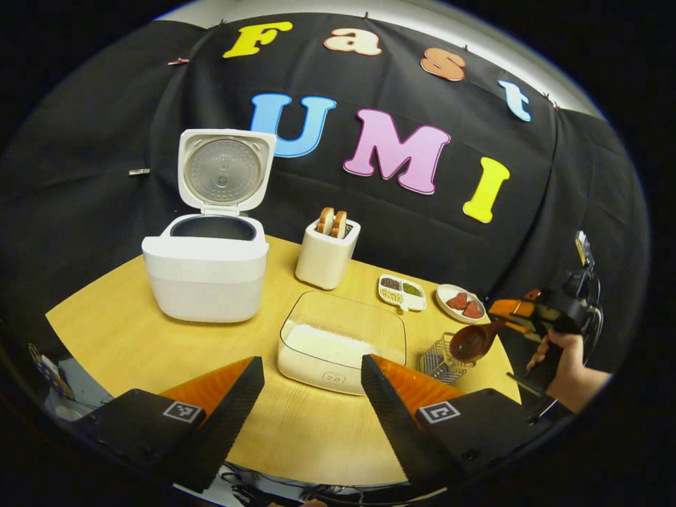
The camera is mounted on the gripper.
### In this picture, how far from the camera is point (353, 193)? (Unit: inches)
About 30.2 inches

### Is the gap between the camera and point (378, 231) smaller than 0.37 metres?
No

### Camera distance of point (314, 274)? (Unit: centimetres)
About 57.6 centimetres

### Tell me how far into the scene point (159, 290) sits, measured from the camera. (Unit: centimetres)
About 29.3 centimetres

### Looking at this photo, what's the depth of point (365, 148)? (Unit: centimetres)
About 70.1 centimetres

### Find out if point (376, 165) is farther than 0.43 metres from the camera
Yes

